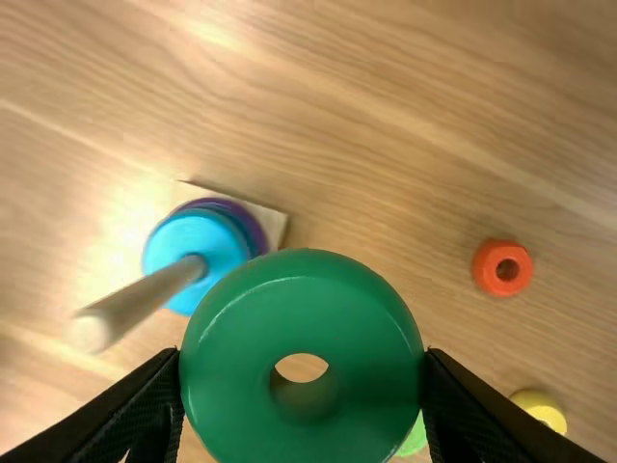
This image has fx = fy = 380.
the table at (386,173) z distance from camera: 286 millimetres
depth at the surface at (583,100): 281 millimetres
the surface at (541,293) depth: 298 millimetres
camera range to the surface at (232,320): 81 millimetres
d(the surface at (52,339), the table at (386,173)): 296 millimetres
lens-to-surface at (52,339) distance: 298 millimetres
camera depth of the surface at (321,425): 84 millimetres
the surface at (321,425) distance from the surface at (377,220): 220 millimetres
